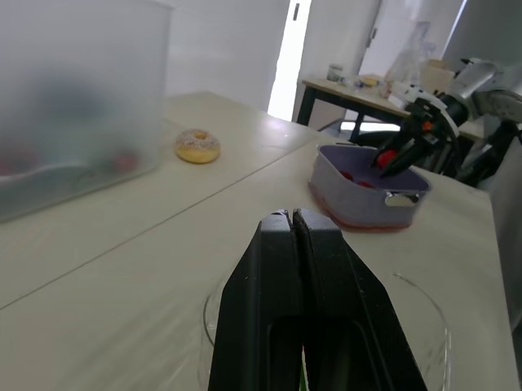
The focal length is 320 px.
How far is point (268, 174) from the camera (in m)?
0.545
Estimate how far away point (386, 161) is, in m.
0.486
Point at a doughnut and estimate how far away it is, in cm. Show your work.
Position in the image: (196, 146)
Endpoints: (174, 146), (219, 146)
Size in pixels = 219 - 174 = 45 px
Physical size ≈ 7.5 cm
Depth = focal length × physical size / size in pixels = 320 × 7.5 / 45 = 53.3 cm
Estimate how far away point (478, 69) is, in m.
0.451
